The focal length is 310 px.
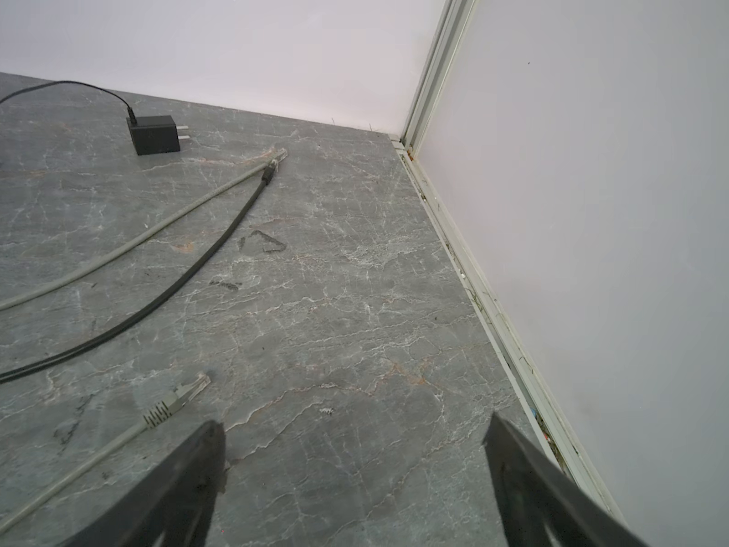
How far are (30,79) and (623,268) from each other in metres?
0.757

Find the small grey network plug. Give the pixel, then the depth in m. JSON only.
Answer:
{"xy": [181, 395], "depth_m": 0.213}

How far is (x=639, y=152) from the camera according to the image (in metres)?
0.283

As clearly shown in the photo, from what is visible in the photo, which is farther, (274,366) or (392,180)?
(392,180)

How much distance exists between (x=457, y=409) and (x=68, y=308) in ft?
1.083

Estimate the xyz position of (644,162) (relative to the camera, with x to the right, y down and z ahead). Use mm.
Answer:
(252, -94, 280)

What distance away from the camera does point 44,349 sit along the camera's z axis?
217 mm

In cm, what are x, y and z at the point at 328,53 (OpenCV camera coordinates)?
(-6.0, -34.5, 49.9)

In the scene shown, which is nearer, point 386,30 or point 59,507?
point 59,507

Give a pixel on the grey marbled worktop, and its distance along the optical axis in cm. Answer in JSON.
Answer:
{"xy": [341, 308], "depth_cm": 30.8}

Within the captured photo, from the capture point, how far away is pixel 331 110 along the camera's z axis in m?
0.565

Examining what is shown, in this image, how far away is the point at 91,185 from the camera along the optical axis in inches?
12.55

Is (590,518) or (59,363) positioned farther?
(59,363)

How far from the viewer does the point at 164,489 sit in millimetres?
66

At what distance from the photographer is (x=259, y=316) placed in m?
0.278

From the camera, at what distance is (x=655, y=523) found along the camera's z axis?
0.277m

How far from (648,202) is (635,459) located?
21.8 cm

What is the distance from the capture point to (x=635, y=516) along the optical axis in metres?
0.291

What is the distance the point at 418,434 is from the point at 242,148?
0.408 m
